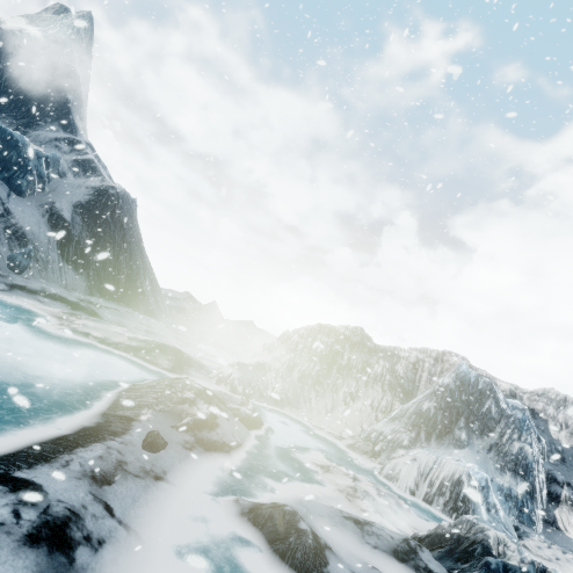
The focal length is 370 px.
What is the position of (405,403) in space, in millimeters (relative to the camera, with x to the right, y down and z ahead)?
(6156, 6159, 18978)

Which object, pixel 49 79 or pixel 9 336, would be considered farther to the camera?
pixel 49 79

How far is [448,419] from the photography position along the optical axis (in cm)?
1604

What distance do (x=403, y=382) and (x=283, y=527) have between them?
15797 mm

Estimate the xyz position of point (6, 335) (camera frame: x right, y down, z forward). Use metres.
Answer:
(-9.14, 1.66, 11.73)

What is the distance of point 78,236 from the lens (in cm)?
3068

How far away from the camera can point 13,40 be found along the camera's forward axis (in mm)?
43873

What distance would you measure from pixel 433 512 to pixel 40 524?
1048 centimetres

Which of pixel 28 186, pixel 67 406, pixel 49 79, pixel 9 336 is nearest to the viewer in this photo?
pixel 67 406

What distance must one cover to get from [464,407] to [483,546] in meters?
11.1

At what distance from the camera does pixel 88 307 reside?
2143 centimetres

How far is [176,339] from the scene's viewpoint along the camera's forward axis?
25.3 metres

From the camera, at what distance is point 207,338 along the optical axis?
34288mm

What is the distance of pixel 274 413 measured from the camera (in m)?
15.6

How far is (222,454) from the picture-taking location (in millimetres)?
8231

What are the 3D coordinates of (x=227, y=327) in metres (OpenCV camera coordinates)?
(-7.39, 5.42, 46.00)

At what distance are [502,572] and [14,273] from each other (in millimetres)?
28343

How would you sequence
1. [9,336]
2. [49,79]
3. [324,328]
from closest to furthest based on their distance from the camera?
[9,336], [324,328], [49,79]

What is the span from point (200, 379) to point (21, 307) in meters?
8.75

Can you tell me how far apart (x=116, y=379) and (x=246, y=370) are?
693cm

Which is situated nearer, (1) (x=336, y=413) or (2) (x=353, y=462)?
(2) (x=353, y=462)

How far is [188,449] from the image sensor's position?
7562 millimetres

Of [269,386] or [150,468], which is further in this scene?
[269,386]
